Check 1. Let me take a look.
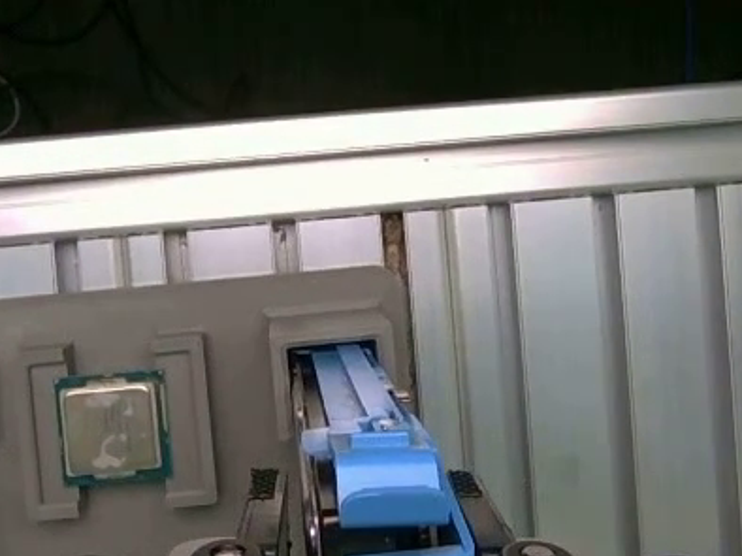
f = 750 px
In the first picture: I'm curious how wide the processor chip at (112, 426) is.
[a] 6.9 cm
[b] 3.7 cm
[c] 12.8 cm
[b]
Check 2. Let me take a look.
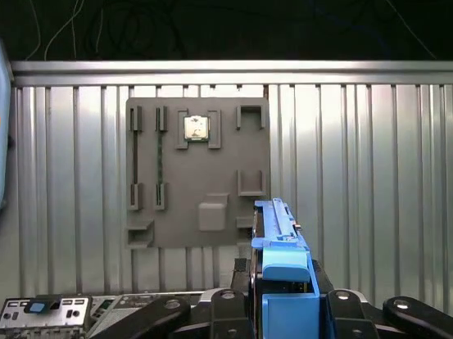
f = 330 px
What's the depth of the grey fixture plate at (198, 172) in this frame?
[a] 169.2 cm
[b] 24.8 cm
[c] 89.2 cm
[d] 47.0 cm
[d]
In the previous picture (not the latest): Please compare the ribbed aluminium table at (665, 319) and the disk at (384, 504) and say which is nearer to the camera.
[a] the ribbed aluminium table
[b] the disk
[b]
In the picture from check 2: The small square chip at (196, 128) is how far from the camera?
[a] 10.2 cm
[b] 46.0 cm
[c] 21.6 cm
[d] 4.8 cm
[b]
